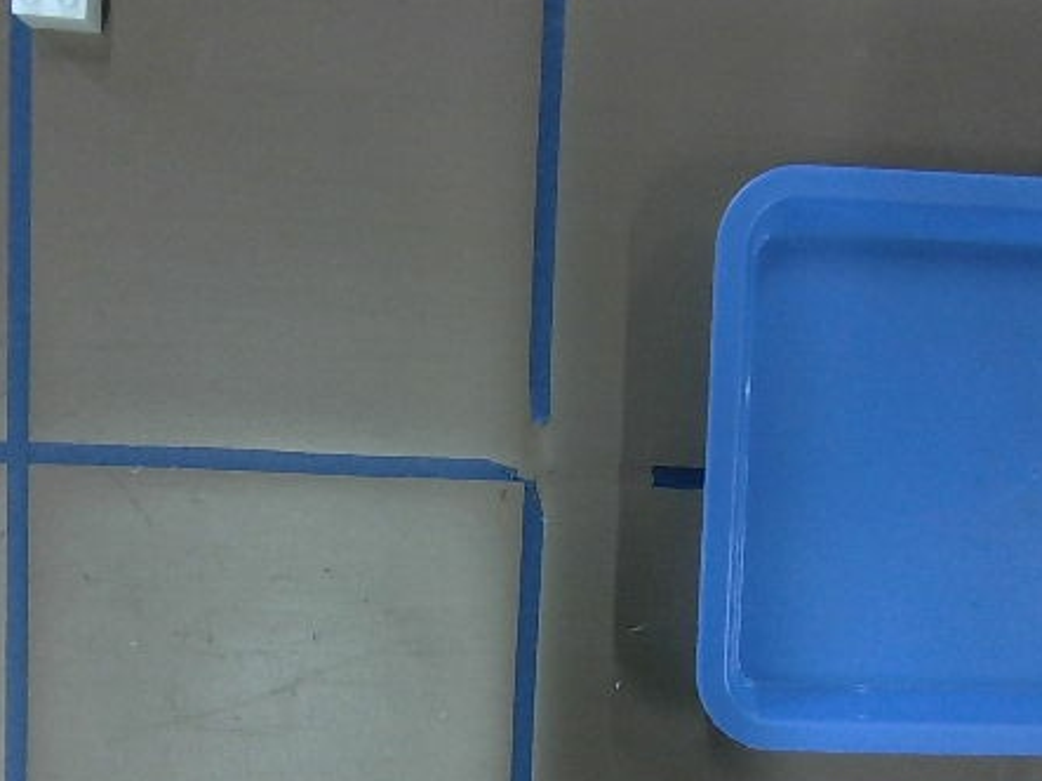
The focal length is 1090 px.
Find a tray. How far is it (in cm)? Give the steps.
Position in the image: (1010, 478)
Edge pixels: (1005, 754), (1015, 178)
Size in pixels = sqrt((1015 - 1005)^2 + (754 - 178)^2) = 576 px
Physical size ≈ 26.5 cm
Distance = focal length * physical size / size in pixels = 1090 * 26.5 / 576 = 50.1 cm
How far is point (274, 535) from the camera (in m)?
0.51
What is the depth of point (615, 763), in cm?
53.1
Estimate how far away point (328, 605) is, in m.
0.52
